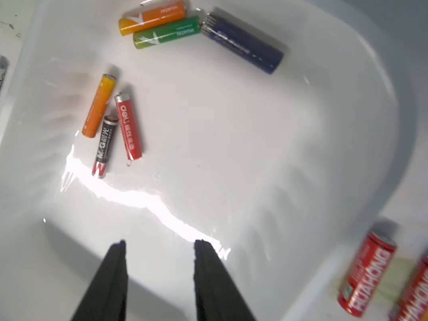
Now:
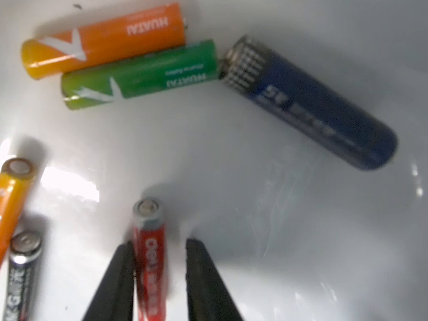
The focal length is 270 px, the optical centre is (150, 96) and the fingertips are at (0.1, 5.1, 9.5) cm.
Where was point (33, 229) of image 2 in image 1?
[113, 115]
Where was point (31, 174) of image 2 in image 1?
[114, 79]
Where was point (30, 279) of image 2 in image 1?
[111, 135]
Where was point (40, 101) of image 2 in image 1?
[123, 47]
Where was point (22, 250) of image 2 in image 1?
[109, 119]
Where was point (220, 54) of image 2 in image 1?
[200, 20]
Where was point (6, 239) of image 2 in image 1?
[102, 113]
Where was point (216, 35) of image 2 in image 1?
[199, 13]
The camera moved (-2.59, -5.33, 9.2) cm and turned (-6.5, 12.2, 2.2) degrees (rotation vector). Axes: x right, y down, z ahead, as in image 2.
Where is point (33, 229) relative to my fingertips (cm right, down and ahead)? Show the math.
Match in image 1: (113, 115)
Lens distortion: small
With the camera's turn undone = (113, 115) rotated by (6.5, -12.2, -2.2) degrees = (52, 87)
Parallax in y = 87 - 229 = -142 px
Pixels from centre = 87 - 96 = -9 px
Depth = (focal length * move down - pixels from centre * move ahead) / parallax = (270 * (-5.33) - (-9) * 9.2) / (-142) = (-1439.1 - (-82.8)) / (-142) = -1356.3 / (-142) = 9.6 cm
Right of the camera ~ -4.2 cm
Down from the camera ~ 4.4 cm
Offset = (right, down, depth) - fingertips = (-4.2, 4.4, 9.6) - (0.1, 5.1, 9.5) = (-4.3, -0.7, 0.1) cm
Between the fingers? maybe
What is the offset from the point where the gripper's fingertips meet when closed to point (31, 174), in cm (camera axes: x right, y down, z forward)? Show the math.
Match in image 1: (114, 79)
Lens distortion: small
With the camera's turn undone = (114, 79) rotated by (6.5, -12.2, -2.2) degrees = (51, 49)
Parallax in y = 49 - 174 = -125 px
Pixels from centre = 49 - 96 = -47 px
Depth = (focal length * move down - pixels from centre * move ahead) / parallax = (270 * (-5.33) - (-47) * 9.2) / (-125) = (-1439.1 - (-432.4)) / (-125) = -1006.7 / (-125) = 8.1 cm
Right of the camera = (x - centre x) * depth / focal length = (31 - 150) * 8.1 / 270 = -3.6 cm
Down from the camera = (y - centre y) * depth / focal length = (174 - 96) * 8.1 / 270 = 2.3 cm
Offset = (right, down, depth) - fingertips = (-3.6, 2.3, 8.1) - (0.1, 5.1, 9.5) = (-3.7, -2.8, -1.4) cm
Between the fingers? no
